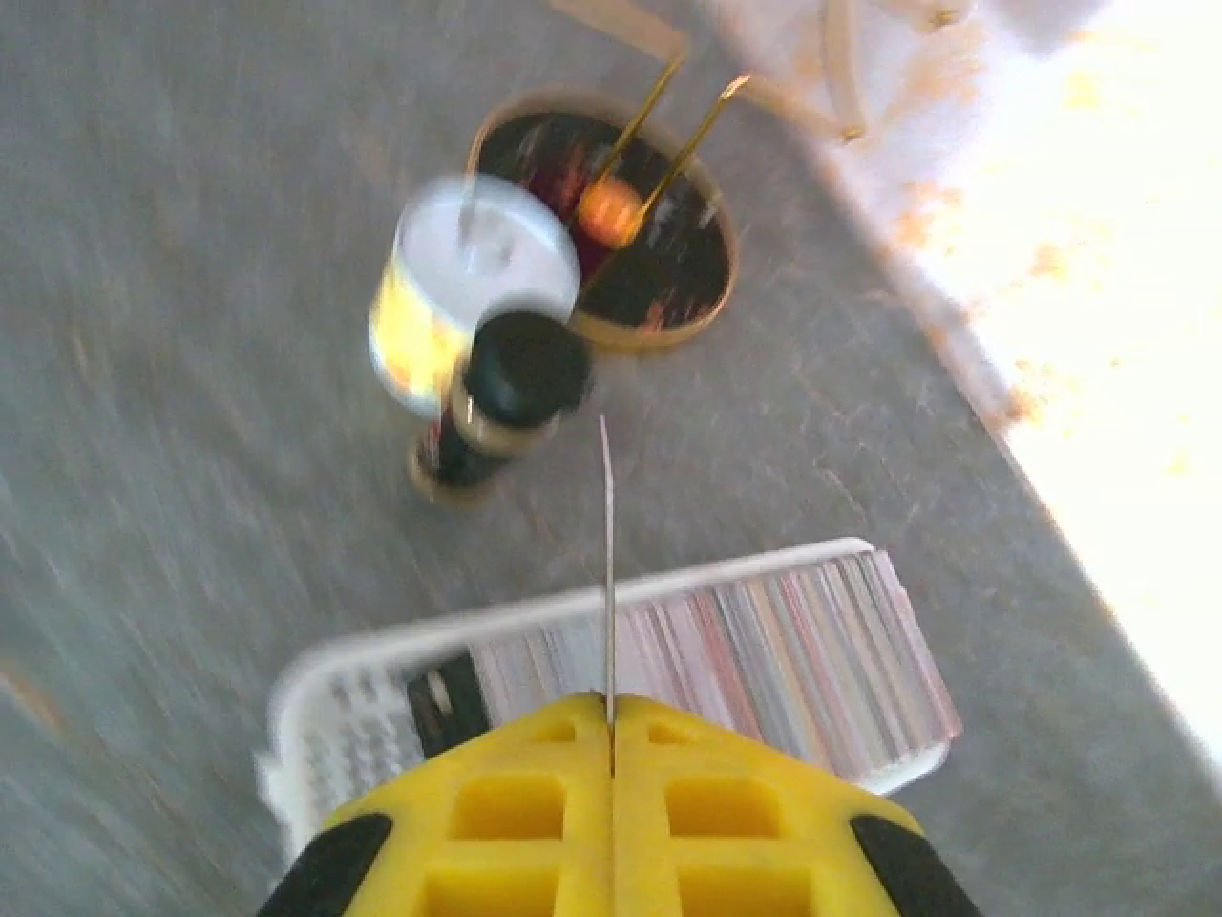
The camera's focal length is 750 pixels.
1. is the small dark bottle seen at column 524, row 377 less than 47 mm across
Yes.
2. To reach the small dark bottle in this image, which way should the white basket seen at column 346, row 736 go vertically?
up
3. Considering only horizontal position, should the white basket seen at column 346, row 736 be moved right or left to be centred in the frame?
right
